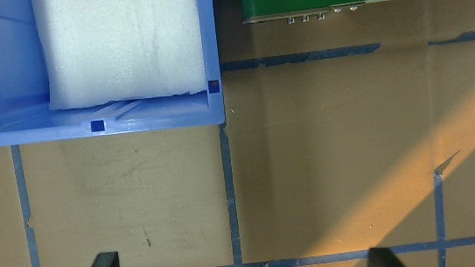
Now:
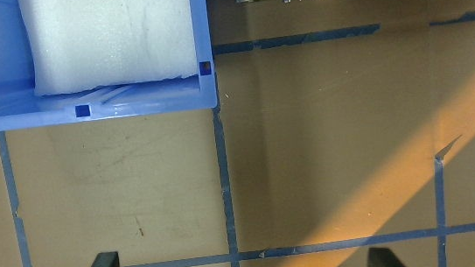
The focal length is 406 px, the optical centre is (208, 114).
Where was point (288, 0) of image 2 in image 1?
[292, 21]
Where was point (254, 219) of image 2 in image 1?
[258, 231]
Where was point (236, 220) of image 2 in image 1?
[241, 231]
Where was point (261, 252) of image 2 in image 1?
[265, 263]
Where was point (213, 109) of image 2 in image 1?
[220, 125]
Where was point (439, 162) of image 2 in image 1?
[438, 176]
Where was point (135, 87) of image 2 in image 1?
[145, 102]
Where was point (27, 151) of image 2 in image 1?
[40, 162]
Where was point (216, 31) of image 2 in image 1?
[223, 50]
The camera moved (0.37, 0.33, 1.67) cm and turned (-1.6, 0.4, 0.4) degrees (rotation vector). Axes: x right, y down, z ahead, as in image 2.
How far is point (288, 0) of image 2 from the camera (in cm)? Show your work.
In image 1: (292, 21)
Lens distortion: small
With the camera's turn undone = (292, 21) rotated by (1.6, -0.4, -0.4) degrees = (289, 9)
Disparity in y = 9 - 0 = 9 px, too small to triangulate
Depth by eye ≈ 37.2 cm
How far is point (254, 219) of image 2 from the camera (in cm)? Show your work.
In image 1: (258, 231)
Lens distortion: small
With the camera's turn undone = (258, 231) rotated by (1.6, -0.4, -0.4) degrees = (256, 218)
Disparity in x = 256 - 254 = 2 px, too small to triangulate
Depth by eye ≈ 45.6 cm
